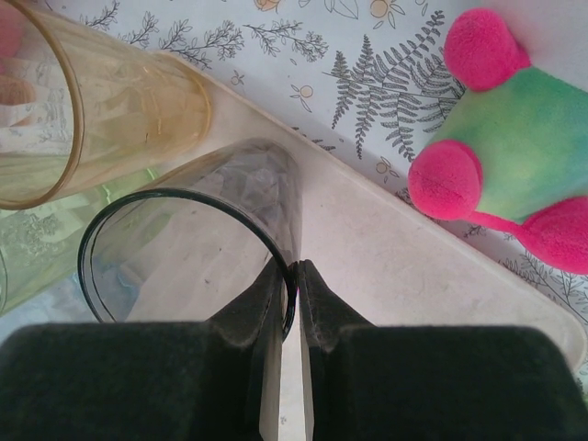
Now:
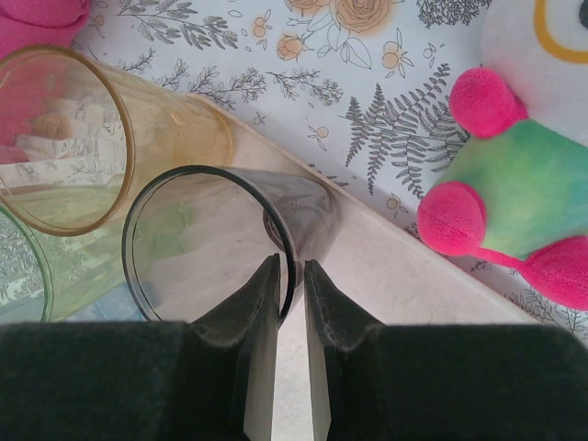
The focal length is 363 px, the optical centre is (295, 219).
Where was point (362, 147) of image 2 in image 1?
[349, 107]
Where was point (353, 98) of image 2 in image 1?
[338, 53]
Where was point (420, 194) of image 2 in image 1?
[411, 157]
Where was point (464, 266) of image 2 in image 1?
[458, 232]
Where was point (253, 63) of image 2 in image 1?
[228, 15]
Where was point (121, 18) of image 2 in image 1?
out of view
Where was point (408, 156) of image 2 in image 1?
[398, 116]
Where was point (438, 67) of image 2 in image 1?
[432, 15]
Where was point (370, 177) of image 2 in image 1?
[358, 140]
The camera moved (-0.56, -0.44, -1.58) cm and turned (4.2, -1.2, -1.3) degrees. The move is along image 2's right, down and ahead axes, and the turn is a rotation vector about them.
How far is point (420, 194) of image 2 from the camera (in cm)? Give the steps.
Same point in image 1: (411, 157)
Lens distortion: small
Without the rotation = (411, 157) rotated by (-4.2, 1.2, 1.3) degrees = (419, 186)
Disparity in y = 186 − 194 = -8 px, too small to triangulate
Depth by eye ≈ 26.0 cm
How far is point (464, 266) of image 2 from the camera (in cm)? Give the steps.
Same point in image 1: (458, 232)
Lens distortion: small
Without the rotation = (458, 232) rotated by (-4.2, 1.2, 1.3) degrees = (468, 263)
Disparity in x = 468 − 464 = 4 px, too small to triangulate
Depth by eye ≈ 26.2 cm
